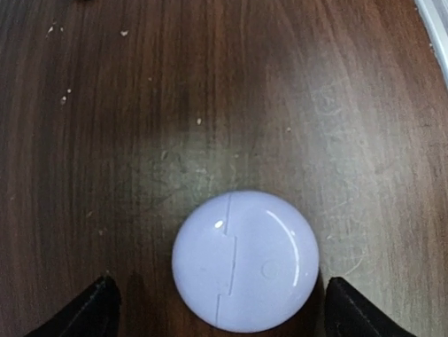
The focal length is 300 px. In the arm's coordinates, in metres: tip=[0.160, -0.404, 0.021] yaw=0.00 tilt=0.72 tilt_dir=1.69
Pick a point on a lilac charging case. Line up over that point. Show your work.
Lilac charging case: pixel (244, 260)
Where the gripper would land: (221, 296)
Offset right in the image ≈ 0.008 m
Offset up in the image ≈ 0.014 m
Image right, in the arm's axes = (cos(yaw), sin(yaw)) = (cos(0.00), sin(0.00)) = (1.000, 0.000)
Image up, in the arm's axes = (-sin(yaw), cos(yaw)) = (0.000, 1.000)
Move = offset right × image right + offset up × image up = 0.008 × (1.000, 0.000) + 0.014 × (0.000, 1.000) = (0.008, 0.014) m
Target = tip + move = (0.160, -0.404) + (0.008, 0.014) = (0.168, -0.390) m
Length of the move = √(0.008² + 0.014²) = 0.016 m
Already lined up (within 0.02 m)? 0.016 < 0.02, so yes
